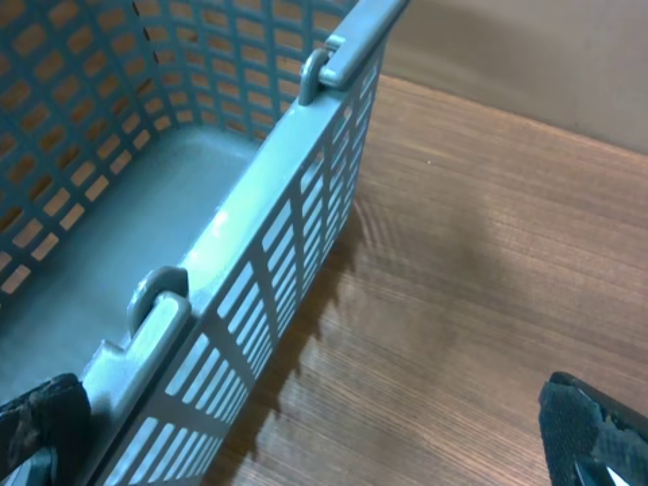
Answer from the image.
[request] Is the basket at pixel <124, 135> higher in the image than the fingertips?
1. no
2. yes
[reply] 2
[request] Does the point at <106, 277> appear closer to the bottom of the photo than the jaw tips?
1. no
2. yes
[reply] 1
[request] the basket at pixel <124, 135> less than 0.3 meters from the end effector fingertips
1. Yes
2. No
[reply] 2
